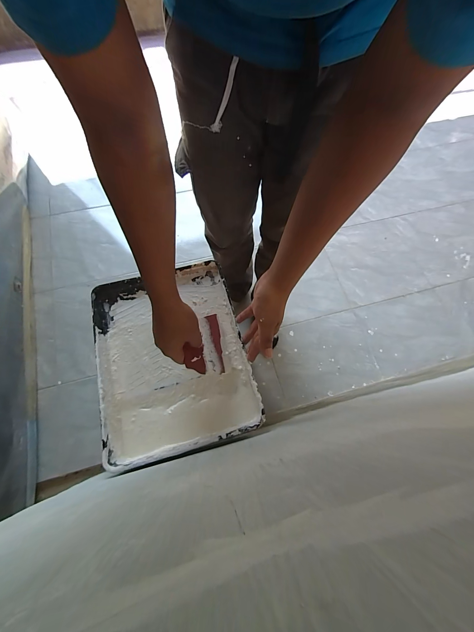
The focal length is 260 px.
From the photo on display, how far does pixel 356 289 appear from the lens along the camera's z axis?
3.623ft

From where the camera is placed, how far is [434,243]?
119.5 centimetres

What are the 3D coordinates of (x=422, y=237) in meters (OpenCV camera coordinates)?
(0.870, -0.367, 1.200)

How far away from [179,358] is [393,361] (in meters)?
0.90

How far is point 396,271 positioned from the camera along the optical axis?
1142 millimetres

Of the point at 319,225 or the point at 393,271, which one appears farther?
the point at 393,271

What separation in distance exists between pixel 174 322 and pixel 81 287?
0.90 meters

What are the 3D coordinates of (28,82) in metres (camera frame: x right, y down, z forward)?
(-1.179, -1.320, 1.443)

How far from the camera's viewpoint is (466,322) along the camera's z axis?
1.07 metres

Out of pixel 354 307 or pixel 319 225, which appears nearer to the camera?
pixel 319 225

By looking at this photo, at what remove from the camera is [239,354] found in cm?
53.0

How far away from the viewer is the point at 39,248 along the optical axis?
1.09 metres

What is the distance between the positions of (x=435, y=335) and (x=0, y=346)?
1545 mm

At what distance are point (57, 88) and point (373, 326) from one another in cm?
227.5

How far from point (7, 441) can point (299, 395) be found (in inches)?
34.87

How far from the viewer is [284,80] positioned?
350 mm

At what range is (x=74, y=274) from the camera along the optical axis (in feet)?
3.70

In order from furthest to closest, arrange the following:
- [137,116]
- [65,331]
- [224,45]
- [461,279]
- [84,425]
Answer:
[461,279]
[65,331]
[84,425]
[224,45]
[137,116]

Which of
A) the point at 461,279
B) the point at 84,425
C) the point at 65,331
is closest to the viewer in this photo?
the point at 84,425

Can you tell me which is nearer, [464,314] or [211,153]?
[211,153]

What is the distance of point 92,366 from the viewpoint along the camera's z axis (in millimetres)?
918

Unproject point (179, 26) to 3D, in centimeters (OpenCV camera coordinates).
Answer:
(-7.7, -38.7, 34.2)

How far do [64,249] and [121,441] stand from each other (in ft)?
3.47
